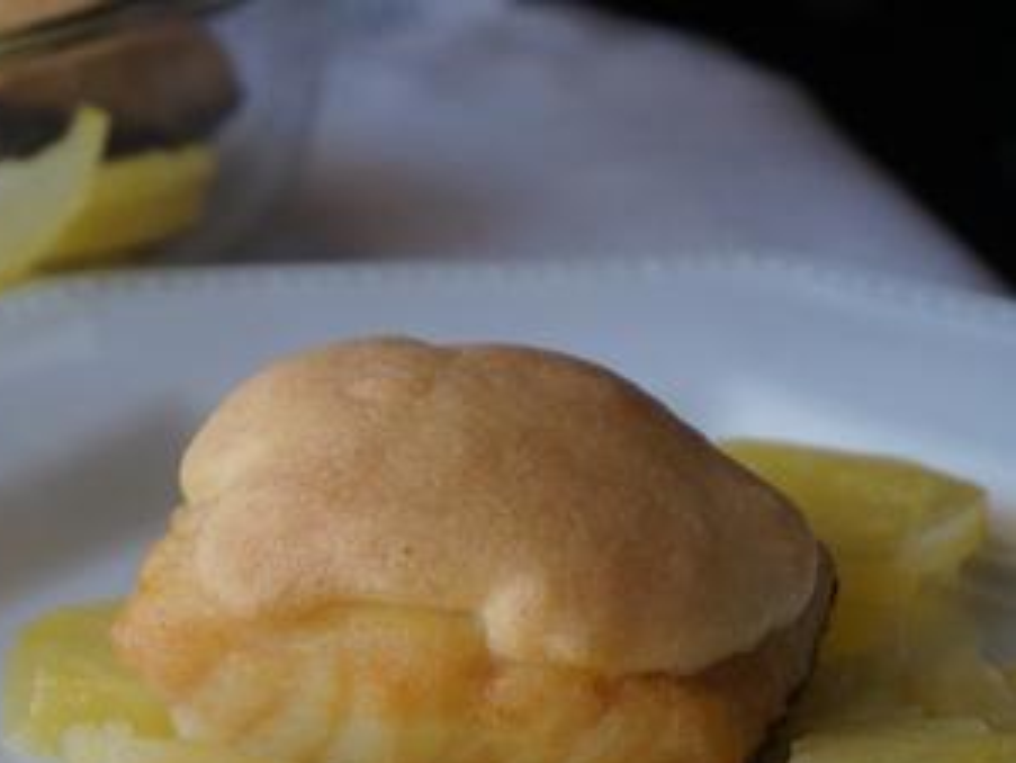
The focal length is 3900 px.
[request] Tell me the distance between the camera and the golden gratin crust located at <474, 582>. Use centimeters.
[reply] 48.3 cm.
